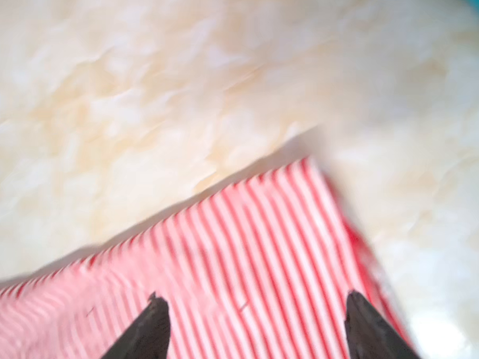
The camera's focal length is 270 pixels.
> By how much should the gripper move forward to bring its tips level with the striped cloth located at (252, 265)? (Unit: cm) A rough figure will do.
Approximately 6 centimeters.
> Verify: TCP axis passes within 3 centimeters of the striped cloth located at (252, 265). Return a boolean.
False
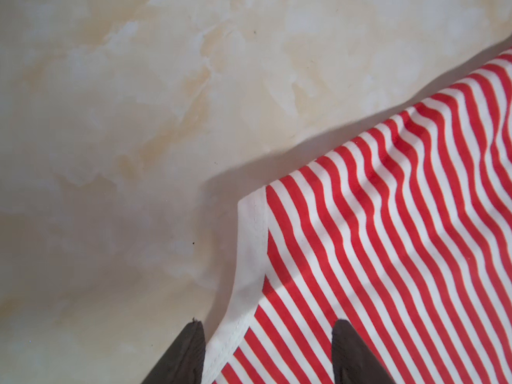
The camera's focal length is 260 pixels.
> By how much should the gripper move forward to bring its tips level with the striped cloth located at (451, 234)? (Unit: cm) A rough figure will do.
Approximately 5 centimeters.
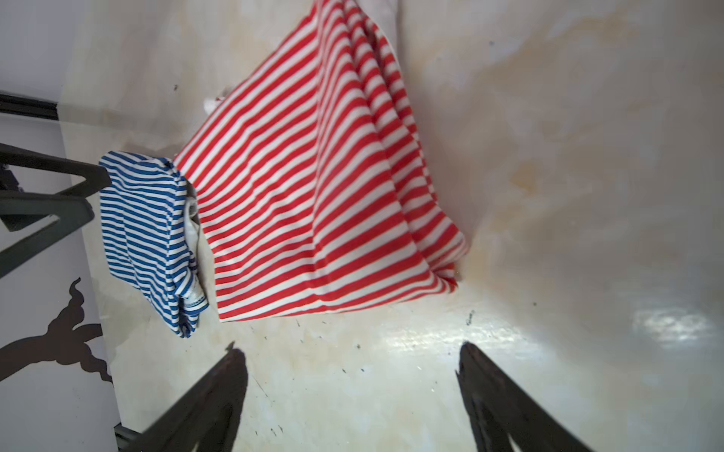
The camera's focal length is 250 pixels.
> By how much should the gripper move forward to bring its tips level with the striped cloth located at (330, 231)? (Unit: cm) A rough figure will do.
Approximately 6 centimeters.
